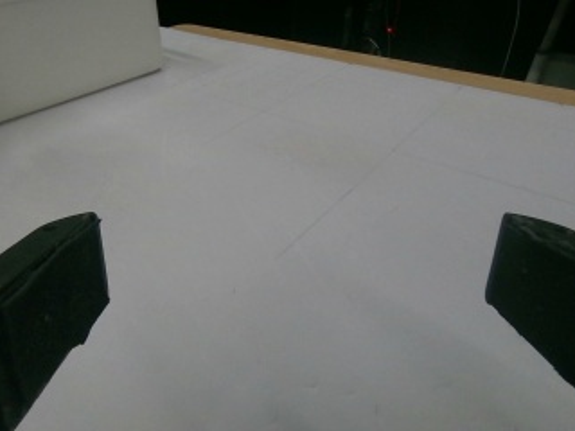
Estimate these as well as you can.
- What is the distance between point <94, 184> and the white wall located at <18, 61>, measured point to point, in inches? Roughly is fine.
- 6 inches
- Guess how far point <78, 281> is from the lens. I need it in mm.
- 77 millimeters
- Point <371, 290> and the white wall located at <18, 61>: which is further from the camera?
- the white wall located at <18, 61>
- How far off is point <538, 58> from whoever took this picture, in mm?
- 1382 millimeters
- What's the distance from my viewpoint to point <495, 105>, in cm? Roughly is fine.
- 34 centimeters
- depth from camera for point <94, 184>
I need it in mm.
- 252 millimeters
